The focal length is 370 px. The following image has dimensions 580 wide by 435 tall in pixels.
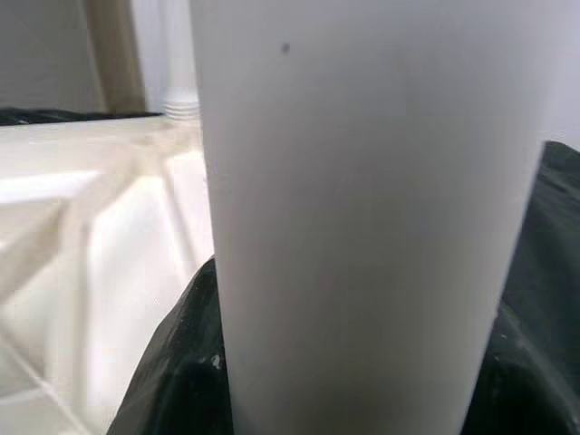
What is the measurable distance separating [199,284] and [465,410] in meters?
0.05

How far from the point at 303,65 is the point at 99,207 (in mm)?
287

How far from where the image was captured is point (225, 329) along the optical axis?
0.06 m

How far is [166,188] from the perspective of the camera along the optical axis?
0.30m

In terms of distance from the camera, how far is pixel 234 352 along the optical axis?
5.8 cm

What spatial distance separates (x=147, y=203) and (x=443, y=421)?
27.3 centimetres

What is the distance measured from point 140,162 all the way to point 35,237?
0.330 ft

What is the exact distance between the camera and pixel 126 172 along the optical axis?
309 millimetres

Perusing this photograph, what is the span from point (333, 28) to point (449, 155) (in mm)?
21

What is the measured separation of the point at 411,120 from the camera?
0.04m

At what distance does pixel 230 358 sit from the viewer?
0.192 feet

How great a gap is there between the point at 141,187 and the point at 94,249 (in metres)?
0.07

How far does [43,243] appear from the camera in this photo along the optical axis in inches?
9.72

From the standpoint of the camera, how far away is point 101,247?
250 millimetres

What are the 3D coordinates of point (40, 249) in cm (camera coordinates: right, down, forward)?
(-16.5, 2.4, 24.1)

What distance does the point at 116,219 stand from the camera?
10.91 inches

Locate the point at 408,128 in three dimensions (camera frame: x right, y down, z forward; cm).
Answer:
(1.5, -1.0, 4.5)

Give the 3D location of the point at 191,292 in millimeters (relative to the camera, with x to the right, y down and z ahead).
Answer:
(-18, 15, 67)
